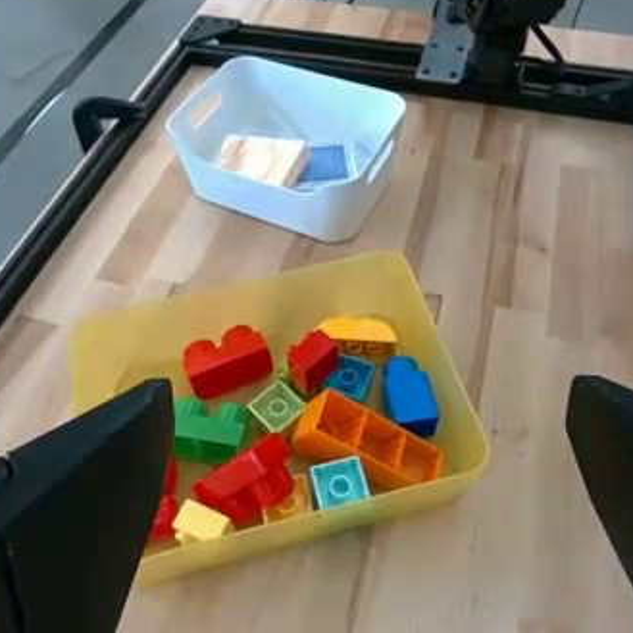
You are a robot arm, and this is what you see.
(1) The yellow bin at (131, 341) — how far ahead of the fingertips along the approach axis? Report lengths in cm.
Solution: That'd be 34.5 cm.
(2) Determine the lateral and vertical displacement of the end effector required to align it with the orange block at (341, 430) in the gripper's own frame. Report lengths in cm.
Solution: Go 0.4 cm right and 17.3 cm down.
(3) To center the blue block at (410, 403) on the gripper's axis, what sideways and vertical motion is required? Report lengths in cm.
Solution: Move 5.3 cm right and 16.8 cm down.
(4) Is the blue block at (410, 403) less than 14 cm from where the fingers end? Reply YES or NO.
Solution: NO.
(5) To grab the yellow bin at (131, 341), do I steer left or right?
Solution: Left for the yellow bin at (131, 341).
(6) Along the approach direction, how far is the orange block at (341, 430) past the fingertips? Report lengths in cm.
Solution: 26.3 cm forward.
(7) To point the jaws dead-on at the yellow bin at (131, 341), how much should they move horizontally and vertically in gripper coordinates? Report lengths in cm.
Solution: You'd move 15.7 cm left and 14.6 cm down.
